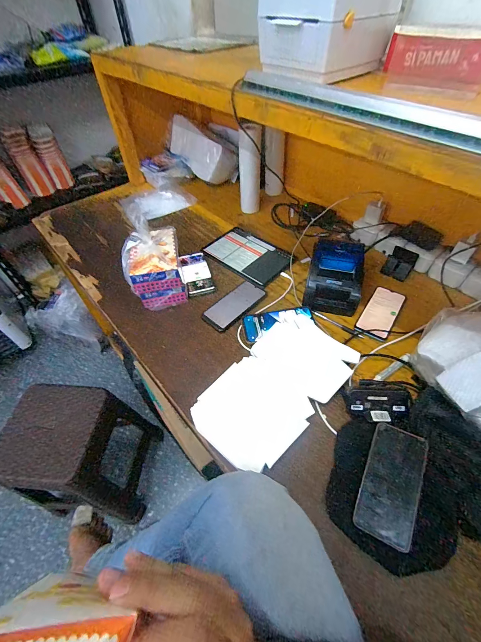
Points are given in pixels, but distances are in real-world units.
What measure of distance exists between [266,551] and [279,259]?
661mm

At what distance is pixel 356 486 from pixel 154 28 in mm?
1623

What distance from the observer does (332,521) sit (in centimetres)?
43.8

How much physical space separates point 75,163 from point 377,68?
5.334 feet

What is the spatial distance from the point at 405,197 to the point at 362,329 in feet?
1.317

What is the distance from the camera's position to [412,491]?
1.393 ft

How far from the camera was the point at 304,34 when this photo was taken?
488 mm

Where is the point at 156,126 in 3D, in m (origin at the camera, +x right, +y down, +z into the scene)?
(-0.310, -0.712, 1.053)

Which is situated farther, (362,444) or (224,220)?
(224,220)

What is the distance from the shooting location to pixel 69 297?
1338 mm

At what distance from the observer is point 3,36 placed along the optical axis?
4.146 ft

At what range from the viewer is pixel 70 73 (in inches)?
51.72

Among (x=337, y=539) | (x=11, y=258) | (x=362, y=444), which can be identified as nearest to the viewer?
(x=337, y=539)

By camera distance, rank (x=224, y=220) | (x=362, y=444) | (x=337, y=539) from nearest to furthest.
(x=337, y=539)
(x=362, y=444)
(x=224, y=220)

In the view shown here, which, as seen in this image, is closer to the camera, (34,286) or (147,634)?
(147,634)

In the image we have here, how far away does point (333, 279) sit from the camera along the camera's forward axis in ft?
2.197

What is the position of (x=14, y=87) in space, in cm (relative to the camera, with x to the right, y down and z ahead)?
(-92.9, -96.0, 118.3)

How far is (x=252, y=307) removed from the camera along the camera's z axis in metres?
0.706

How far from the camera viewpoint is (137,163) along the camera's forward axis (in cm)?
109.1

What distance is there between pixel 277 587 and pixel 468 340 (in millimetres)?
452

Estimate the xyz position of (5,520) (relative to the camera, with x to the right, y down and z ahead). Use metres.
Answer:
(-0.920, 0.781, 1.127)

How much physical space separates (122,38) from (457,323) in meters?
1.726
